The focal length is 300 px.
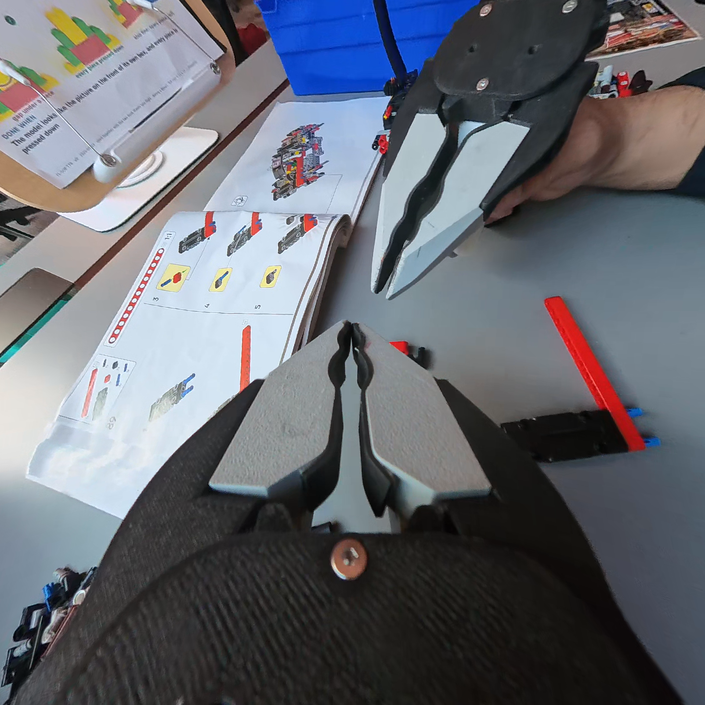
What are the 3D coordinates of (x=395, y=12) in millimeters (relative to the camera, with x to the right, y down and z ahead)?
(47, -376, 327)

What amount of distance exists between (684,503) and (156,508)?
0.22 meters

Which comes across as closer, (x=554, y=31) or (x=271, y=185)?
(x=554, y=31)

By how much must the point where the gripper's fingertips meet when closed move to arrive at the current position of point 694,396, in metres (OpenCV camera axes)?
(0.190, 0.039, 0.012)

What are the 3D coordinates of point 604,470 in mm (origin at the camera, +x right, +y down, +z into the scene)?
(134, 63, 157)

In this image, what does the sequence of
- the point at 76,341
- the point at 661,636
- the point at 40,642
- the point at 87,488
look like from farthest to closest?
the point at 76,341, the point at 87,488, the point at 40,642, the point at 661,636

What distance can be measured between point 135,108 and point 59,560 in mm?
417

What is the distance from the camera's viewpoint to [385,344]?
0.11 meters

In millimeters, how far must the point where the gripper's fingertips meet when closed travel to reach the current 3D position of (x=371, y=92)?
434

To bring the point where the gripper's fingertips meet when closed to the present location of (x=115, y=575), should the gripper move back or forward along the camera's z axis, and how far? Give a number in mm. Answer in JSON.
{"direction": "back", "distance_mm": 101}

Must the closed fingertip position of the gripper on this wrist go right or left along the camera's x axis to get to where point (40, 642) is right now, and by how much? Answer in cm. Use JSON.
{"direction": "left", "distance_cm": 17.2}

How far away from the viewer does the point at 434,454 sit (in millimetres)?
72

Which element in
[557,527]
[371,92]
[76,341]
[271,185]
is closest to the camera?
[557,527]

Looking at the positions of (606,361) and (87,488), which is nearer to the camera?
(606,361)

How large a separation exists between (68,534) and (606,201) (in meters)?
0.47

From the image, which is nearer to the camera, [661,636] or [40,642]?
[661,636]

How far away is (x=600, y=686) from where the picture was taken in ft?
0.12

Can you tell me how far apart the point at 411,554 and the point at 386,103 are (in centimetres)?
48.8

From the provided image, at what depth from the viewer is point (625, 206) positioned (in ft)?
0.77

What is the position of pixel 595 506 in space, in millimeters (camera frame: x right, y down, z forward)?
(124, 78, 151)

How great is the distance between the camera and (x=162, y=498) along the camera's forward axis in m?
0.06

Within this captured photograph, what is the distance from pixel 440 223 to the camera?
0.15 m

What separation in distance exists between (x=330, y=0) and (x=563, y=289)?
0.42 m

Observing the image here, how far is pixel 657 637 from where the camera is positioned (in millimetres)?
126

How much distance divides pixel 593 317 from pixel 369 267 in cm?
16.7

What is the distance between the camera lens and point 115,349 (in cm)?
25.8

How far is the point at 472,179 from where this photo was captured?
0.15 m
